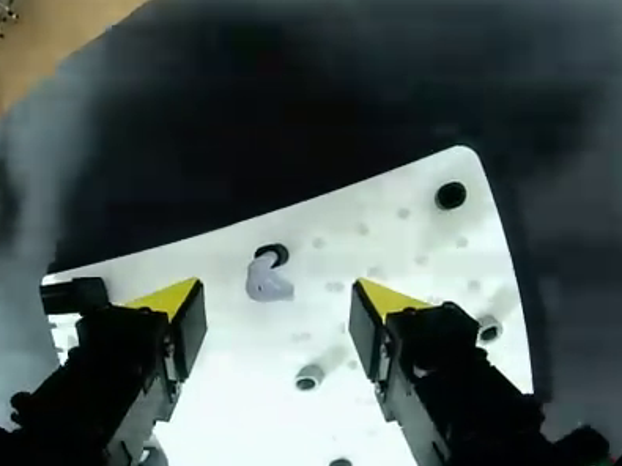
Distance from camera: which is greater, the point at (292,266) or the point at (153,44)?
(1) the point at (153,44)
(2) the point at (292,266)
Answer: 1
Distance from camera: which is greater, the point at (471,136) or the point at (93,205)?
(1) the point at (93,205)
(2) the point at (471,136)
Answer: 1
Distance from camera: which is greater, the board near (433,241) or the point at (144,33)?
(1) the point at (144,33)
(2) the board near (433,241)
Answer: 1
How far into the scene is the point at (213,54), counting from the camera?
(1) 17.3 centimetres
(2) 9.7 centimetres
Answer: 1
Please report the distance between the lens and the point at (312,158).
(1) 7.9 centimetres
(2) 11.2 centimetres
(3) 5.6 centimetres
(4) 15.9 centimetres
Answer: 4
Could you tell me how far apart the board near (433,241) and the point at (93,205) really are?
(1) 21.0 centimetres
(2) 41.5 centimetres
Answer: 1
